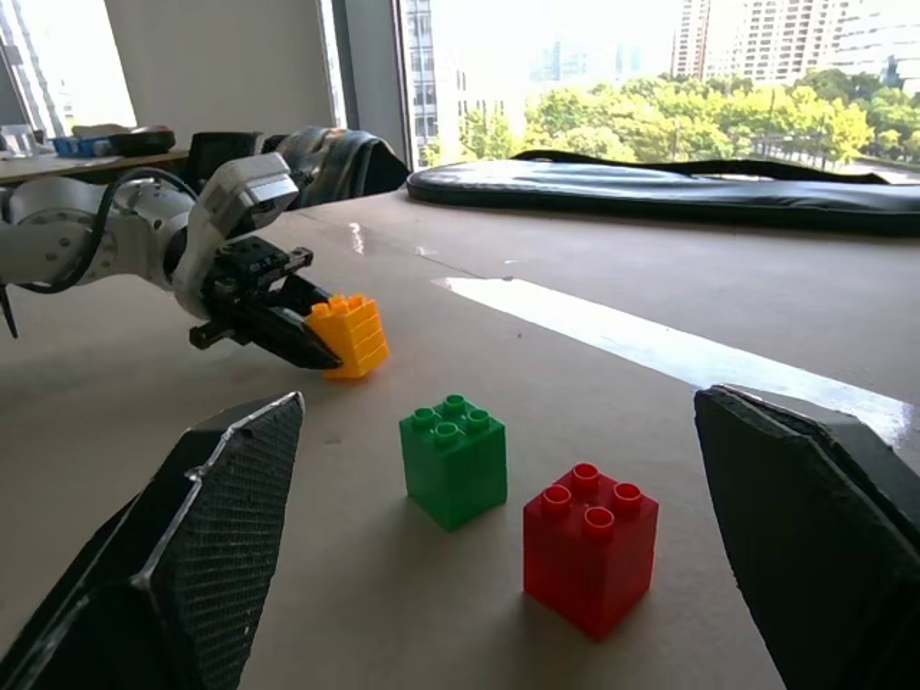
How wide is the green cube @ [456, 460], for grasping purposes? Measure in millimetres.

Close to 43mm.

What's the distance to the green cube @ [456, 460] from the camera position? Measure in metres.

About 0.213m.

